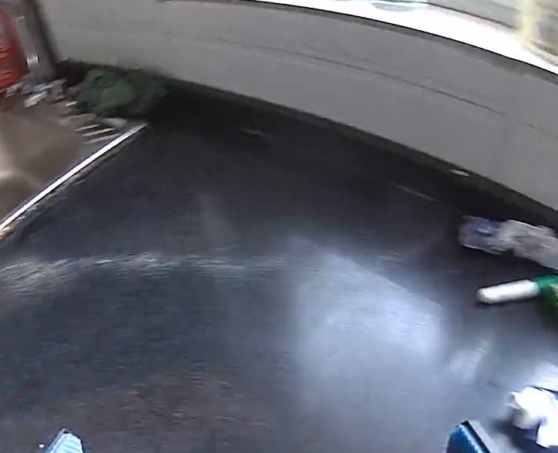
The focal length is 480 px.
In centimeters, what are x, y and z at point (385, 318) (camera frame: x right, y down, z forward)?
(8.8, 7.4, 37.7)

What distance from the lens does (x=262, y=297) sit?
1.313 ft

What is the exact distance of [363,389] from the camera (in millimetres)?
330

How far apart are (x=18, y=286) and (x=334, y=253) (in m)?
0.32

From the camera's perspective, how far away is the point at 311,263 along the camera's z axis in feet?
1.40

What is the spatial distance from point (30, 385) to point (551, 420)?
0.42 m

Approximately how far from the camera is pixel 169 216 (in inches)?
19.15

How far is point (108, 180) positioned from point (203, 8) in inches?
9.47

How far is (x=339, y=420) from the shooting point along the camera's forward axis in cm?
31.3

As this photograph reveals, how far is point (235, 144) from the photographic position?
0.58 meters

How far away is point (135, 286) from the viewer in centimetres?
41.9

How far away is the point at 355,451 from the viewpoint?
0.29 metres

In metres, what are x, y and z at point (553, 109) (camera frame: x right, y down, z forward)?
(0.237, -0.111, 0.355)

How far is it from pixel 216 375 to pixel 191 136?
1.146 feet

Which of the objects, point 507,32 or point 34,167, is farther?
point 34,167

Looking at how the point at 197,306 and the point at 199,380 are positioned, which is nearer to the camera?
the point at 199,380

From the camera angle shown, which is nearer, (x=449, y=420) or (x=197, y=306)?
(x=449, y=420)

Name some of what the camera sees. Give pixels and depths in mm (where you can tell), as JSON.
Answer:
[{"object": "white marker", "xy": [516, 292], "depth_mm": 374}, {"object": "bright windowsill", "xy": [420, 10], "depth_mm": 435}, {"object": "dark green cloth", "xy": [119, 91], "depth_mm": 636}, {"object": "white cap", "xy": [531, 407], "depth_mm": 281}, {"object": "curved tap", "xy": [29, 39]}, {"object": "crumpled clear-and-blue wrapper", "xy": [512, 239]}]
